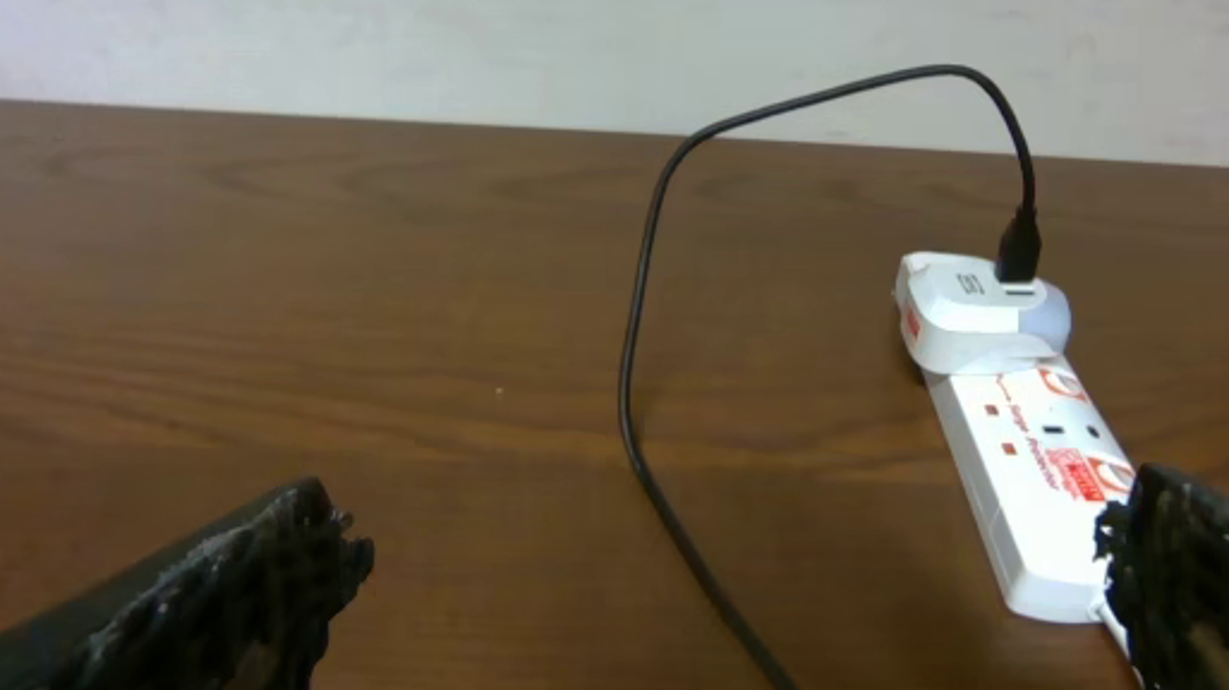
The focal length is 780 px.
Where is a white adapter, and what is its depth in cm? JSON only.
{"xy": [1043, 465], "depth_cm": 29.4}
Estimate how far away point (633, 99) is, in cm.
59.9
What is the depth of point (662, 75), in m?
0.59
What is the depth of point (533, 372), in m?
0.36
